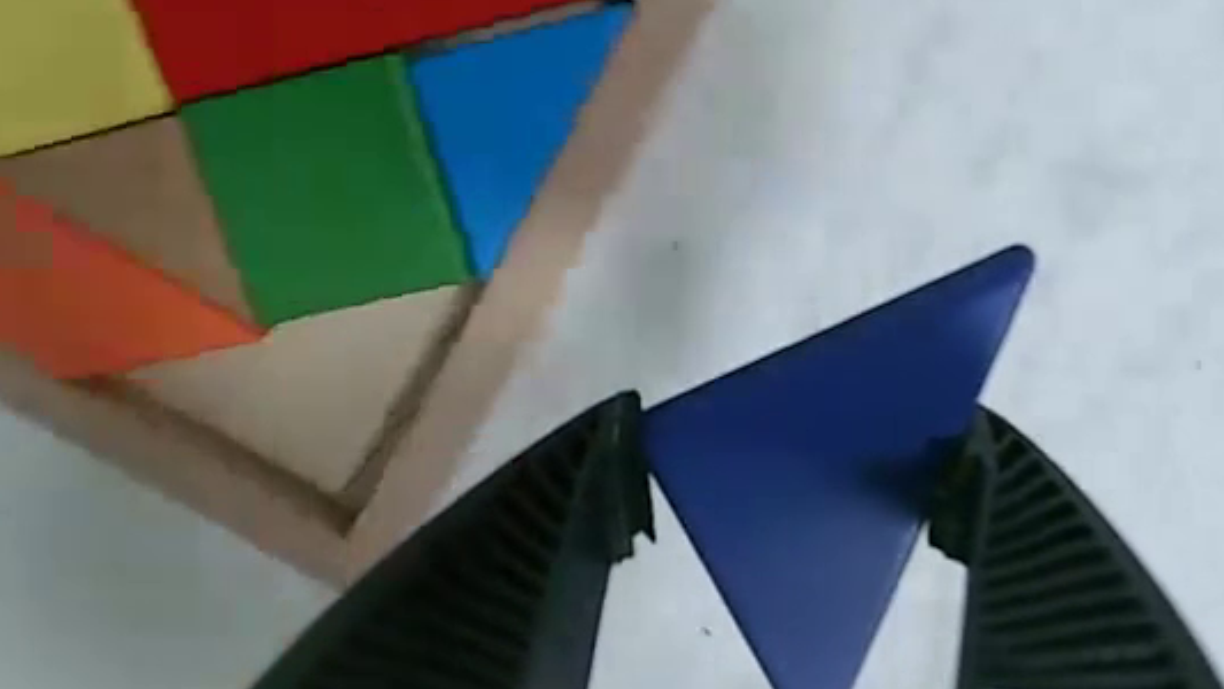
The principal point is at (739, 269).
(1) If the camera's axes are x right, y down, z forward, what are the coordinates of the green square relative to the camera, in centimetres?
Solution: (-6.1, -1.4, 15.0)
